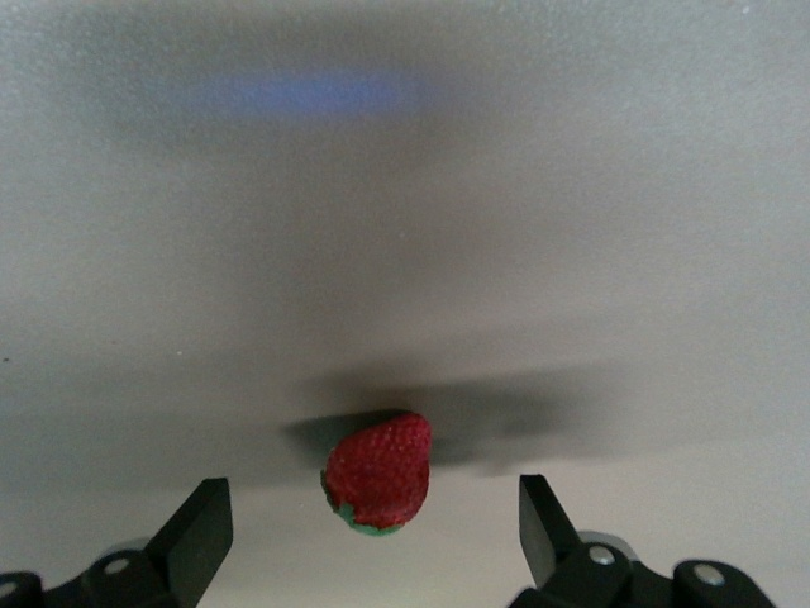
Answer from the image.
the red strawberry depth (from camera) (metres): 0.145
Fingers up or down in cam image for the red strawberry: up
